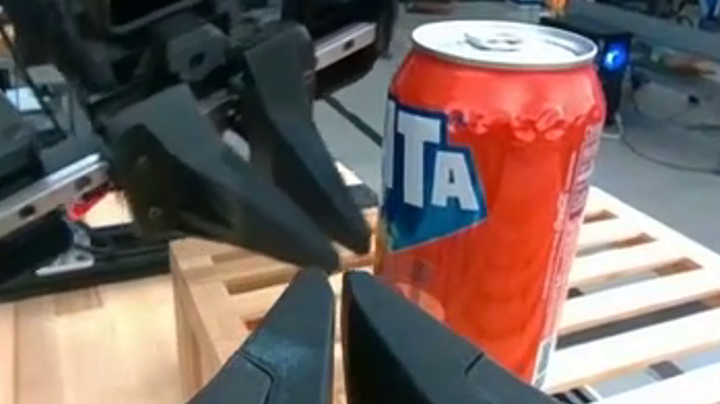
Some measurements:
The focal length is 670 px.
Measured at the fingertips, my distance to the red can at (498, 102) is 94 mm.
